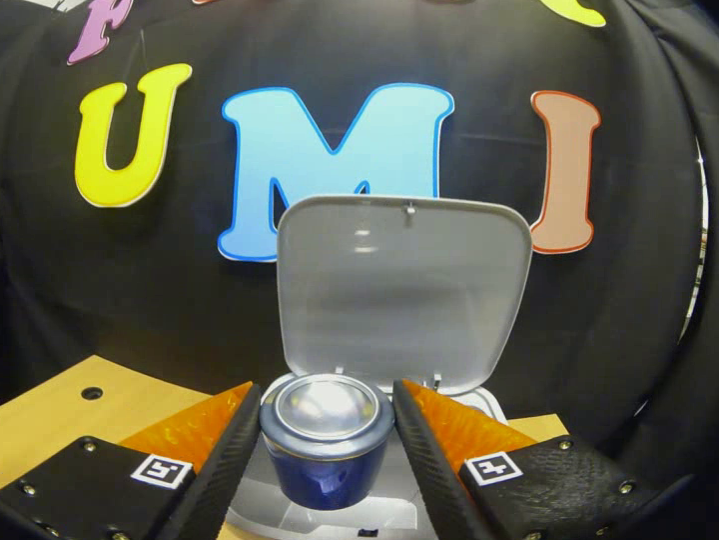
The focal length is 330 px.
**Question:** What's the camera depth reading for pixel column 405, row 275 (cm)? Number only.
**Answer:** 22.7

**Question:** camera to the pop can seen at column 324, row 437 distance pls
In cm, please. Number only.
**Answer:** 10.2

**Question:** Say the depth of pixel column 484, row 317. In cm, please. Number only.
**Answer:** 23.4

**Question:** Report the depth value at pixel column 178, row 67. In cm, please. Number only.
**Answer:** 39.3

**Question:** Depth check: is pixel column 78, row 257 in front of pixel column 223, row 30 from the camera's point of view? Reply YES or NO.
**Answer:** NO.

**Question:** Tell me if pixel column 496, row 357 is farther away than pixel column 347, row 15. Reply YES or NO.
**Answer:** NO.

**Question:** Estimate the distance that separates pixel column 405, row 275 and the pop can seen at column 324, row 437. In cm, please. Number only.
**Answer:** 14.8

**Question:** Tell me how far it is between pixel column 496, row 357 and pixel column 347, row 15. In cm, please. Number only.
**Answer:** 59.4

